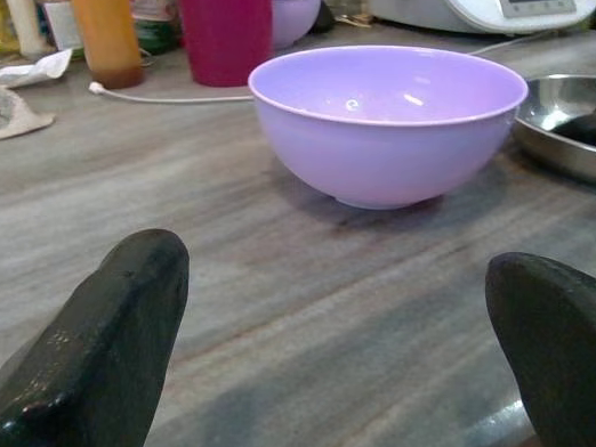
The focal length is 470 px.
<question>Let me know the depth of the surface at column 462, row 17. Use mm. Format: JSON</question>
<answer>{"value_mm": 560}</answer>
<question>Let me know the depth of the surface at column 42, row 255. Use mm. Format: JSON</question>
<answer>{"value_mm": 220}</answer>
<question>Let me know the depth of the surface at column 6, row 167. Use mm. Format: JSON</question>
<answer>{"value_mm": 308}</answer>
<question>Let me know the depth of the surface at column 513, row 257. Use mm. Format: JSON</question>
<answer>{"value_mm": 93}</answer>
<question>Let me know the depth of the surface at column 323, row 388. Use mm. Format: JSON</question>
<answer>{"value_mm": 153}</answer>
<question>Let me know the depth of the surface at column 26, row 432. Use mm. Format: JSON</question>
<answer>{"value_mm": 52}</answer>
